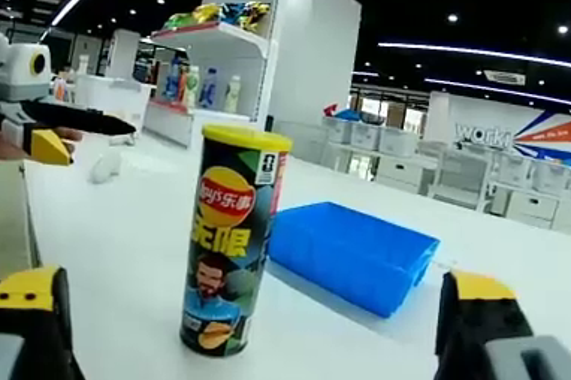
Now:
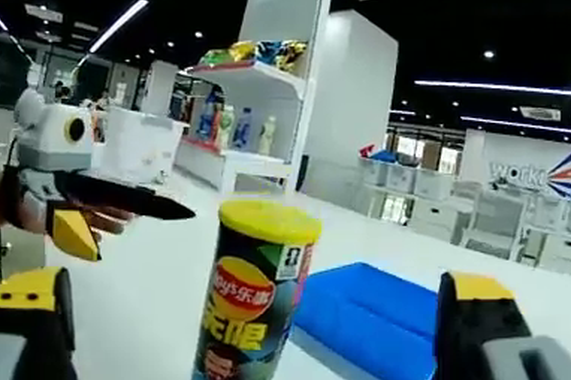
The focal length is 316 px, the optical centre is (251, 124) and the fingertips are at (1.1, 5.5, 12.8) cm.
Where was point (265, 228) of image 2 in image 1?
[242, 136]
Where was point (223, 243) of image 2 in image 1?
[206, 155]
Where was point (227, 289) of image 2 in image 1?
[213, 197]
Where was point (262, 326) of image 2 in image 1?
[246, 232]
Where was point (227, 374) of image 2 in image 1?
[218, 285]
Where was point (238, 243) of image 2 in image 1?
[220, 153]
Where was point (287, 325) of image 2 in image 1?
[268, 234]
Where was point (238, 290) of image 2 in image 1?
[223, 197]
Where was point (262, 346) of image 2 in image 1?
[247, 252]
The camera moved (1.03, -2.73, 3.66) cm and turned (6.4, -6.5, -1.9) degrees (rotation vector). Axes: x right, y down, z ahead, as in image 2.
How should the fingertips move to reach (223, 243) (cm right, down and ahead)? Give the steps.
Same point in image 1: (206, 155)
Lens distortion: too large to triangulate
Depth: about 18.5 cm
Right of the camera: about -1.7 cm
Down from the camera: about 7.4 cm
From the fingertips = (right, down, depth) - fingertips = (-1.7, 7.4, 18.5) - (1.1, 5.5, 12.8) = (-2.8, 1.9, 5.7) cm
Is that point where the fingertips would close? no
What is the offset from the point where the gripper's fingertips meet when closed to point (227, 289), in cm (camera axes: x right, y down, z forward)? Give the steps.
Same point in image 1: (213, 197)
Lens distortion: too large to triangulate
Depth: about 17.7 cm
Right of the camera: about -1.4 cm
Down from the camera: about 10.3 cm
From the fingertips = (right, down, depth) - fingertips = (-1.4, 10.3, 17.7) - (1.1, 5.5, 12.8) = (-2.5, 4.8, 4.9) cm
Is that point where the fingertips would close? no
